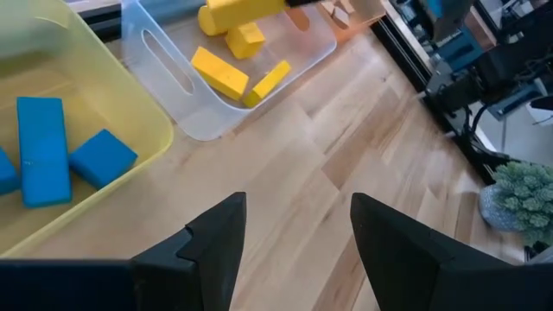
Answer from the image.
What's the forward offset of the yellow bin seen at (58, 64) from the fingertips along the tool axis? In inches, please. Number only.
5
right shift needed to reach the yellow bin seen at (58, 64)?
No.
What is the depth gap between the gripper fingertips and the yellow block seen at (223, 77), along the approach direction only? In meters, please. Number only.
0.20
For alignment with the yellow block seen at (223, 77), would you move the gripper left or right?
left
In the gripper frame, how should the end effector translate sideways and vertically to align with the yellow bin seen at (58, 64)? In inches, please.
left by 7 and up by 2
